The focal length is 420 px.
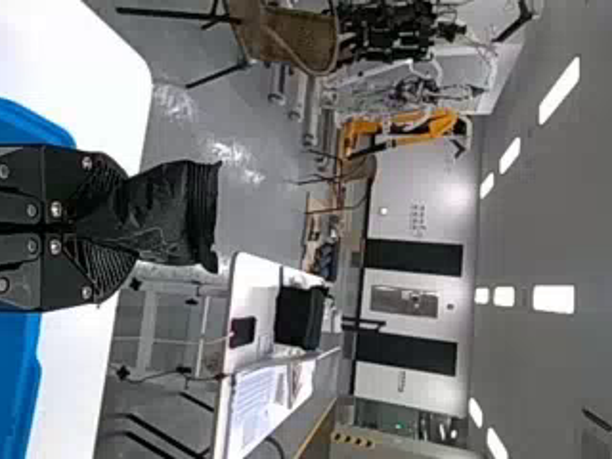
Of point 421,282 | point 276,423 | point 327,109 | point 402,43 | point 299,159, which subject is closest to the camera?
point 276,423

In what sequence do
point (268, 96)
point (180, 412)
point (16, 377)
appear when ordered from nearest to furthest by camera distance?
1. point (16, 377)
2. point (180, 412)
3. point (268, 96)

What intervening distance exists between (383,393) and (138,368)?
8.78 meters

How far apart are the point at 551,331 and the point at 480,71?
3569 mm

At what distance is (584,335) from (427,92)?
2632mm

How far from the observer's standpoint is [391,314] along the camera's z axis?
29.523 feet

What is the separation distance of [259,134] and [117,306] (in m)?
1.83

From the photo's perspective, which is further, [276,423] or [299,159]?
[299,159]

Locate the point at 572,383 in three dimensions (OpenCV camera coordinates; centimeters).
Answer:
(251.0, 146.0, 413.7)

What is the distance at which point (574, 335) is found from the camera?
13.682ft

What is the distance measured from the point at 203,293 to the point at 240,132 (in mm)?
1761

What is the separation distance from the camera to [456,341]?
8.72 metres

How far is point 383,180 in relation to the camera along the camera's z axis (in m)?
8.95

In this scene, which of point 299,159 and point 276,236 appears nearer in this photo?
point 276,236

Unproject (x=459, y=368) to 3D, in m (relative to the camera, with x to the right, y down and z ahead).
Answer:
(3.112, 2.833, 8.735)

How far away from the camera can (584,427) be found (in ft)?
12.40

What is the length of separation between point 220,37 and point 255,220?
1.32 m

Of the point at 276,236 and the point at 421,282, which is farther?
the point at 421,282

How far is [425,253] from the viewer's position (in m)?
8.79

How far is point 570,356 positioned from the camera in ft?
13.86

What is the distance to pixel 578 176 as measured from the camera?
4.41 metres

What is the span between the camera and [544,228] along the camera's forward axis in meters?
5.31

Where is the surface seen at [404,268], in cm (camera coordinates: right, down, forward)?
(203.1, 81.9, 888.2)
